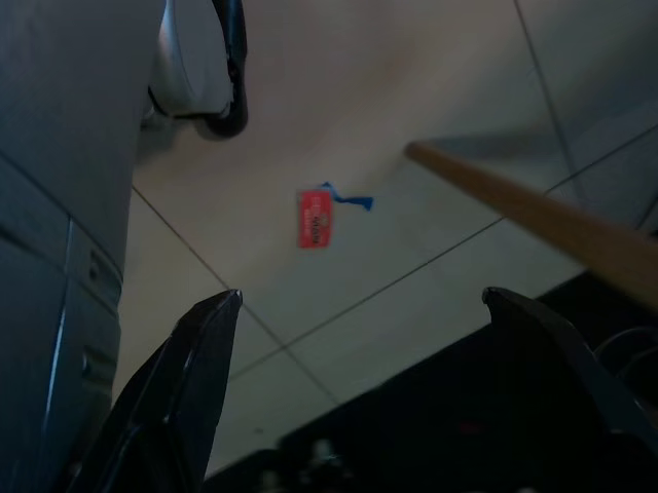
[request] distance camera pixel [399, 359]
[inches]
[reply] 32.4
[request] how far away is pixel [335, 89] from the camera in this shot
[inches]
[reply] 22.2
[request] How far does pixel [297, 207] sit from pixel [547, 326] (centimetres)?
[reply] 56.7
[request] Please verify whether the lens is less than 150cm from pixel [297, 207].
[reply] yes
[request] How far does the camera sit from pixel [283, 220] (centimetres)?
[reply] 64.6
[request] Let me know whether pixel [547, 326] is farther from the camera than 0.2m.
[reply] no
